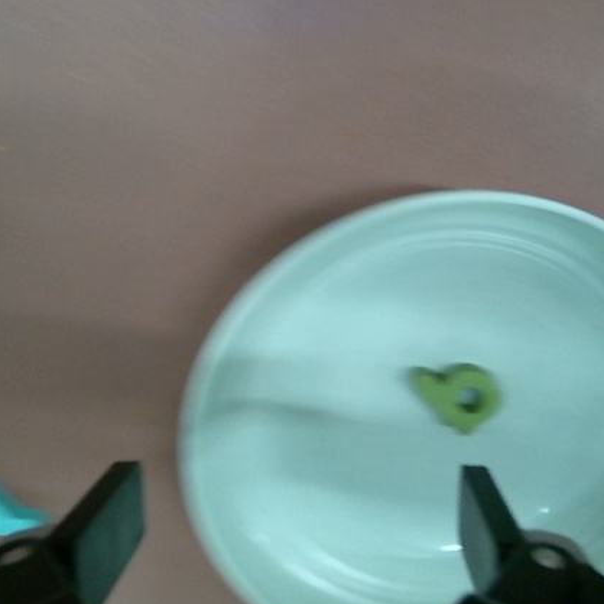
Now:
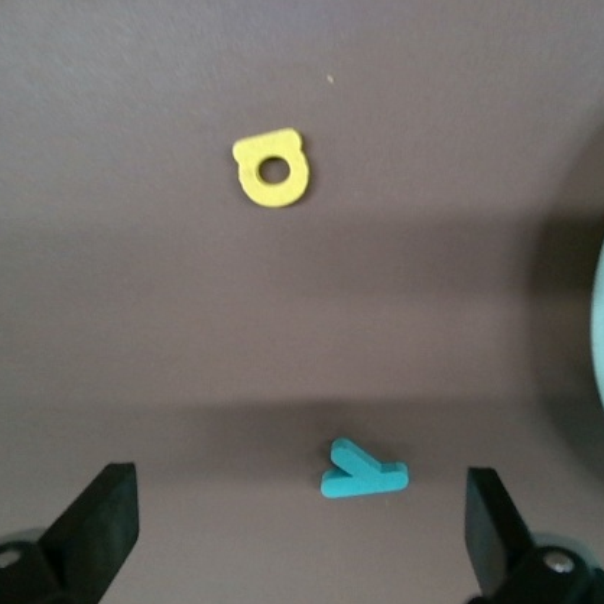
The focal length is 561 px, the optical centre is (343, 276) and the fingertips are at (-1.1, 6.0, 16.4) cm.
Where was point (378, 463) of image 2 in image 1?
[16, 507]
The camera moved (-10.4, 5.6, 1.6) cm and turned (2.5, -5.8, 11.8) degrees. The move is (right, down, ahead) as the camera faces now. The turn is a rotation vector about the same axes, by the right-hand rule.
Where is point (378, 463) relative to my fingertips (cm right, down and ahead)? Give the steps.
Match in image 1: (16, 507)
Lens distortion: small
Without the rotation = (16, 507) rotated by (-2.5, 5.8, -11.8) degrees = (136, 579)
Parallax in x = 136 - 378 = -242 px
Pixels from centre = 136 - 343 = -207 px
Depth = (focal length * move right - pixels from centre * move ahead) / parallax = (561 * (-10.4) - (-207) * 1.6) / (-242) = (-5834.4 - (-331.2)) / (-242) = -5503.2 / (-242) = 22.7 cm
Right of the camera = (x - centre x) * depth / focal length = (378 - 343) * 22.7 / 561 = 1.4 cm
Down from the camera = (y - centre y) * depth / focal length = (463 - 276) * 22.7 / 561 = 7.6 cm
Offset = (right, down, depth) - fingertips = (1.4, 7.6, 22.7) - (-1.1, 6.0, 16.4) = (2.5, 1.6, 6.3) cm
Between the fingers? no
